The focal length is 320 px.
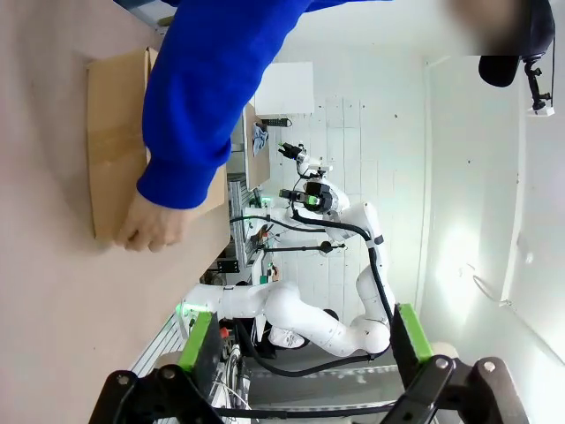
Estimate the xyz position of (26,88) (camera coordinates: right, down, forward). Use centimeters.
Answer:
(-27.8, -13.9, 24.6)

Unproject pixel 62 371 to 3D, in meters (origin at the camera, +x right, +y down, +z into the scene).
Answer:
(-0.268, 0.188, 0.291)

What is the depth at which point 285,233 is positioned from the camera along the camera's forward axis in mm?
3052

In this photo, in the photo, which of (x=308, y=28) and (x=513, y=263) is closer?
(x=513, y=263)

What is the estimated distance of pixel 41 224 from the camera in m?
0.289

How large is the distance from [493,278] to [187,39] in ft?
8.421

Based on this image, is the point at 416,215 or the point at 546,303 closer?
the point at 546,303

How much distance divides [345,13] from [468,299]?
2658 mm

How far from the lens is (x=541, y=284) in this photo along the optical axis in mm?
1473

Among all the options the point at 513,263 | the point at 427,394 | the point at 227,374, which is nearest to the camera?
the point at 427,394

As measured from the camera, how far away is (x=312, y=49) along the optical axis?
10.379ft

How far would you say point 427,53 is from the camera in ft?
9.854

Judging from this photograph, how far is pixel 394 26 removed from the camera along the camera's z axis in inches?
95.54

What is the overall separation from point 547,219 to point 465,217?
110.1 centimetres

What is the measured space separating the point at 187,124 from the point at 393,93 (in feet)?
11.296

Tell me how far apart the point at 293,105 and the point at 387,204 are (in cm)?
185.7

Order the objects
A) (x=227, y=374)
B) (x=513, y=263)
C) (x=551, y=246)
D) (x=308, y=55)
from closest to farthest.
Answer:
(x=227, y=374) → (x=551, y=246) → (x=513, y=263) → (x=308, y=55)

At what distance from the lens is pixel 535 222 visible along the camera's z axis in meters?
1.554

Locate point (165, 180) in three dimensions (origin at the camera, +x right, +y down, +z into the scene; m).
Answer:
(-0.129, -0.040, 0.336)

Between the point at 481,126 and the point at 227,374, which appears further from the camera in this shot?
the point at 481,126

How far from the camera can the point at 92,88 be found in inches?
14.12

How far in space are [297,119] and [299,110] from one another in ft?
4.052

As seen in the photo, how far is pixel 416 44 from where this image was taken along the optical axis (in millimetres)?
2804
